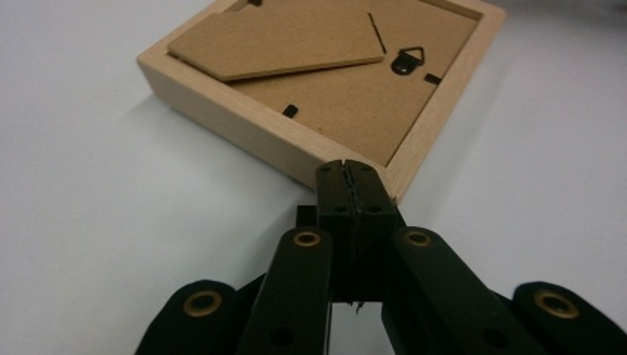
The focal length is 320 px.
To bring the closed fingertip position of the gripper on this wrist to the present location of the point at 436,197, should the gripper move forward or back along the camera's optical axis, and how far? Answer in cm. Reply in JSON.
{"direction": "forward", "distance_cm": 2.0}

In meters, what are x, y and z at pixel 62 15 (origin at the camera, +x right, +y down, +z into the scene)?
(-0.156, -0.101, 0.198)

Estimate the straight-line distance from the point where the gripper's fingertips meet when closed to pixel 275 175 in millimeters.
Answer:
38

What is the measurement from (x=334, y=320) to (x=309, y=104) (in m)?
0.08

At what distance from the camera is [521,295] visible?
0.06 metres

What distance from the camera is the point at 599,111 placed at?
0.521 feet

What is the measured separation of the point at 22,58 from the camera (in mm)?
178

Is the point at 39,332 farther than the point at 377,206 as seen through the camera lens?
Yes

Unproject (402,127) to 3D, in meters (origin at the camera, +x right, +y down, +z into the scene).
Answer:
(0.034, -0.019, 0.122)

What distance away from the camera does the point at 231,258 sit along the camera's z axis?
0.12 m

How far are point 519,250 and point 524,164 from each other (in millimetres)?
42

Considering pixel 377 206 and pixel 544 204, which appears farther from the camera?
pixel 544 204

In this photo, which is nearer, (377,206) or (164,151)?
(377,206)

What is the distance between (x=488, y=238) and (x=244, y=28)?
137 millimetres

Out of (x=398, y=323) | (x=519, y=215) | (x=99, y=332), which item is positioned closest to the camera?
(x=398, y=323)

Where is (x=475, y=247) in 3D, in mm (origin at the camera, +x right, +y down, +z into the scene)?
(62, 27, 123)

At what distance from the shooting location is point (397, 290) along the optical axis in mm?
71

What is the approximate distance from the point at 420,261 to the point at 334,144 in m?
0.05

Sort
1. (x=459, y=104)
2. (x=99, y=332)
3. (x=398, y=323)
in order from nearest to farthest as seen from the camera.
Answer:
(x=398, y=323), (x=99, y=332), (x=459, y=104)

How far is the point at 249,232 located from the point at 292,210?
1.9cm

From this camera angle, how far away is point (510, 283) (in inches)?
4.57

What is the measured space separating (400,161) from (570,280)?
8.0cm

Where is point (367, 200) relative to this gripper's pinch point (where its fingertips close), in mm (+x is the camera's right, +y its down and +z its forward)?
(4, -2, -35)

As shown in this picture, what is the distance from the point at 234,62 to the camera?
0.13m

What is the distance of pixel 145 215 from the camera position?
0.13 metres

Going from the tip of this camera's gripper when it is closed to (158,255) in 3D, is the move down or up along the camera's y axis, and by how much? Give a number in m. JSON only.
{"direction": "down", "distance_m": 0.022}

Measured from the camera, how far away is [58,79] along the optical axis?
0.17m
